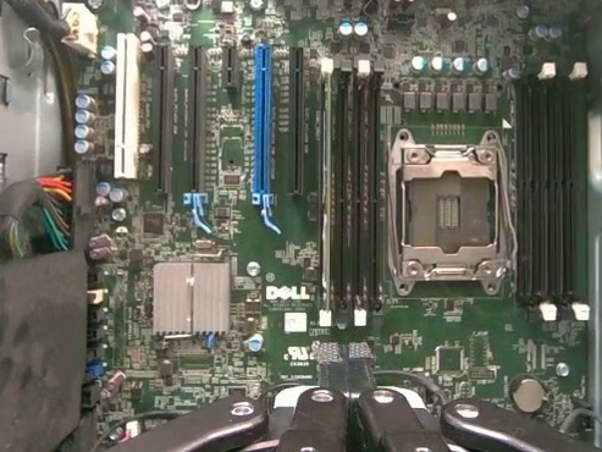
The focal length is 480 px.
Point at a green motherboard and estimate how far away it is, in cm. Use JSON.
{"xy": [186, 222], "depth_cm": 29.7}
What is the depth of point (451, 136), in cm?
30.5
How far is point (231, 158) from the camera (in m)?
0.300
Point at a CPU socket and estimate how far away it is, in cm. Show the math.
Location: (451, 233)
Opposite edges: (451, 144), (451, 280)
Span in the image = 280 - 144 = 136 px
Actual span ≈ 8.4 cm
Distance from the camera = focal length × actual span / span in the image = 480 × 8.4 / 136 = 29.6 cm
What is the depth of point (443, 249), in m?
0.301
